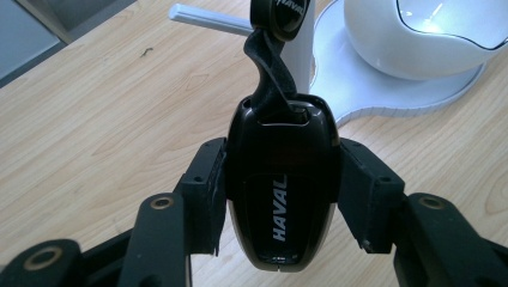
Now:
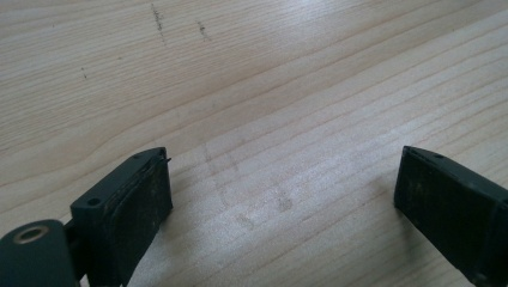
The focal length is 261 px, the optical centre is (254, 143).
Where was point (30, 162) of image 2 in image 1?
out of view
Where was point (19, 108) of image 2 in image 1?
out of view
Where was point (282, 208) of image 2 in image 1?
out of view
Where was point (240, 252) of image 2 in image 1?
out of view
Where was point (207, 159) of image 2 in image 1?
out of view
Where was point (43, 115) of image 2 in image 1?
out of view
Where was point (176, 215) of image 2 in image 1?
out of view
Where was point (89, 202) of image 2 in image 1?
on the gripper
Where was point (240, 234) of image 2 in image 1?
out of view
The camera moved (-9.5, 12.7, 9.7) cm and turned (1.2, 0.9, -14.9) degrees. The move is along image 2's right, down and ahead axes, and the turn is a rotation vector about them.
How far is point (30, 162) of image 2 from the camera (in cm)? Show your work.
Same point in image 1: out of view, so can't triangulate
Estimated depth ~ 11.1 cm
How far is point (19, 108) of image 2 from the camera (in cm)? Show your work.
Same point in image 1: out of view, so can't triangulate
Estimated depth ~ 12.2 cm
